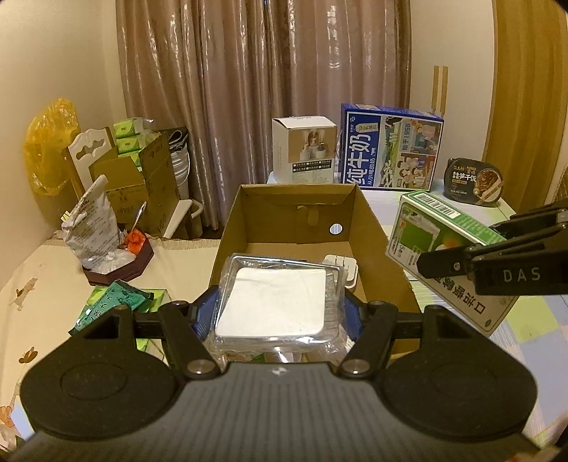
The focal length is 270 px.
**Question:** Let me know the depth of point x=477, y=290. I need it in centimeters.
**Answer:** Approximately 10.2cm.

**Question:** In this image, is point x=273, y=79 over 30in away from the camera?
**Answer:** Yep.

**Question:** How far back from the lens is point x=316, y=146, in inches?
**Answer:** Approximately 25.0in.

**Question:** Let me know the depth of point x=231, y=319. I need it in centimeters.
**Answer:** Approximately 12.3cm.

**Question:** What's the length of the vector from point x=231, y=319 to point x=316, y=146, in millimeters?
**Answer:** Approximately 578mm.

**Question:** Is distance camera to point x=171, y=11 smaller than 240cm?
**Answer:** Yep.

